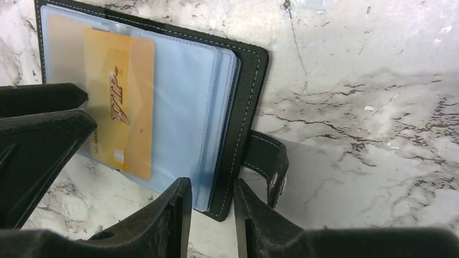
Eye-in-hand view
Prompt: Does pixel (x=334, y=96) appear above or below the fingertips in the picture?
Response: above

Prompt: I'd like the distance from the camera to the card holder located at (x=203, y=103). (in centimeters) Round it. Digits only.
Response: 14

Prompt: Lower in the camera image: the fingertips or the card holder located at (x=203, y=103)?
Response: the fingertips

